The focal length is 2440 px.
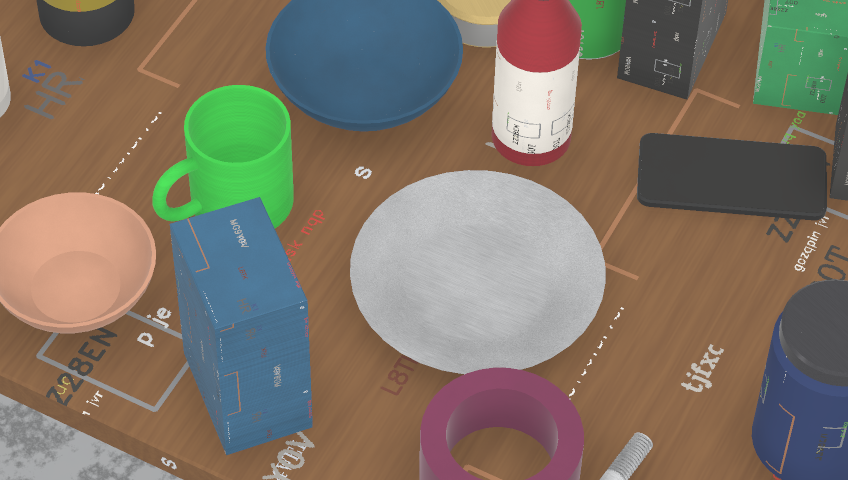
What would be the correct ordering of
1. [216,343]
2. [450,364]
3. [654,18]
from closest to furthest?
1. [216,343]
2. [450,364]
3. [654,18]

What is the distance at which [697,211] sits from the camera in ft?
5.999

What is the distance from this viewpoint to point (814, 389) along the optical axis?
158.5 centimetres

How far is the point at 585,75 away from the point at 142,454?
47.1cm

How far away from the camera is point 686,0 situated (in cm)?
181.2

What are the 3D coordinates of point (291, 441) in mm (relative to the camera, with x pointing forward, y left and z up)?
(1699, 92, -140)

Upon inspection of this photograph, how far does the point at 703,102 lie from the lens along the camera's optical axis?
1894mm

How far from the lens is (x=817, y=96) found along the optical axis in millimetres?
1874

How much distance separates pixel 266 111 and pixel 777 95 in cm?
39.8

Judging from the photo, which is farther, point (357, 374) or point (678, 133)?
point (678, 133)

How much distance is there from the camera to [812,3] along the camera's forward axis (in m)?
1.837

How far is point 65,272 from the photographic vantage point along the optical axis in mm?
1780

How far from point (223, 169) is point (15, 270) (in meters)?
0.171

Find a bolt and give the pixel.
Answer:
(629, 458)

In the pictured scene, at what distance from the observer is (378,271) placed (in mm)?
1775

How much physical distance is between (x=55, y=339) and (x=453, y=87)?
1.235 feet

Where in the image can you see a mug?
(233,139)

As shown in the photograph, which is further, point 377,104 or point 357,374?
point 377,104

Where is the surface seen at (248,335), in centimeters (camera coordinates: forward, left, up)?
(159.0, 11.5, -6.2)
